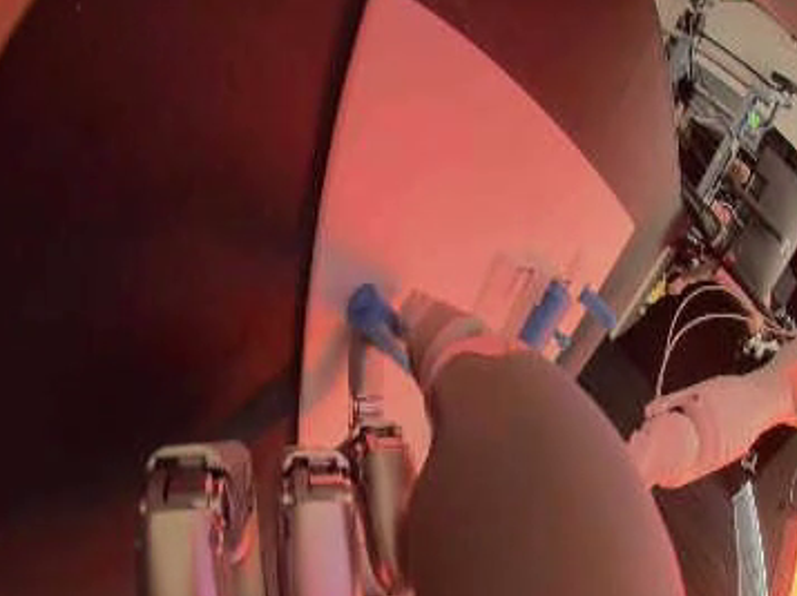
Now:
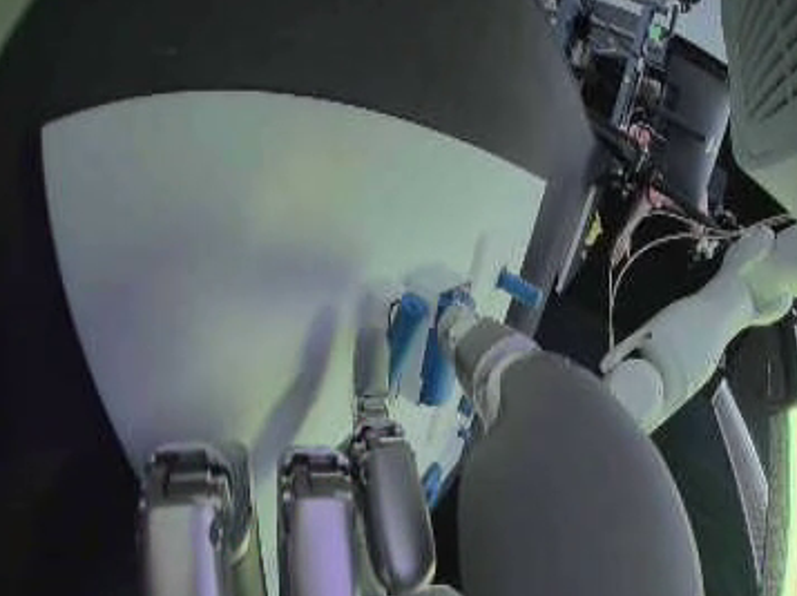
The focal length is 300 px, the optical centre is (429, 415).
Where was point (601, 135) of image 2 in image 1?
[686, 199]
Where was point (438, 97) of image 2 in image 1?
[583, 118]
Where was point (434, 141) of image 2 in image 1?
[571, 152]
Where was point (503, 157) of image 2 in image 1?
[610, 187]
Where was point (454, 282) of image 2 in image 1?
[557, 275]
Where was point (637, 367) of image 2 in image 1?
[678, 420]
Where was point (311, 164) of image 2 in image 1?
[499, 126]
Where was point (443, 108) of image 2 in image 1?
[583, 128]
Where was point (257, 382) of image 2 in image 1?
[410, 273]
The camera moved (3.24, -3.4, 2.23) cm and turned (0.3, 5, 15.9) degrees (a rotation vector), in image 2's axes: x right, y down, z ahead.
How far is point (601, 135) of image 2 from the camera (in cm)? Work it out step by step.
In image 1: (686, 199)
Lens distortion: too large to triangulate
Depth ≈ 43.5 cm
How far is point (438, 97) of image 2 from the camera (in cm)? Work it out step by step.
In image 1: (583, 118)
Lens distortion: too large to triangulate
Depth ≈ 11.2 cm
